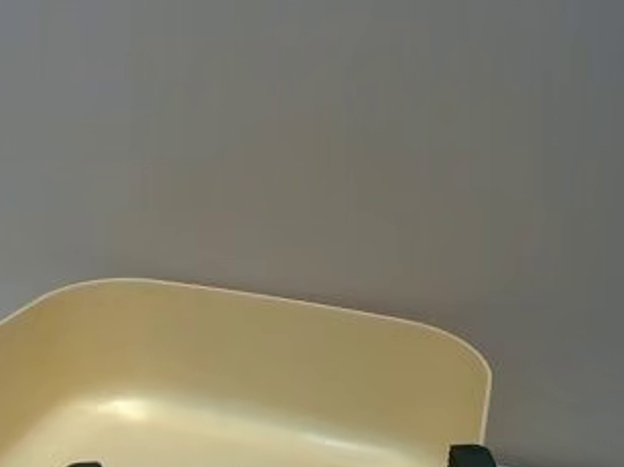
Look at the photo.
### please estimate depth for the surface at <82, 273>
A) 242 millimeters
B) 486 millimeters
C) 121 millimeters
B) 486 millimeters

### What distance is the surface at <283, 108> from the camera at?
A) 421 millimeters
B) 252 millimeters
A) 421 millimeters

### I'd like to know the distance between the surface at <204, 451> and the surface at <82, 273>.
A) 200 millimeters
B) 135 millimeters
B) 135 millimeters

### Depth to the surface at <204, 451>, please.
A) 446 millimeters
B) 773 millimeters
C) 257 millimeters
A) 446 millimeters

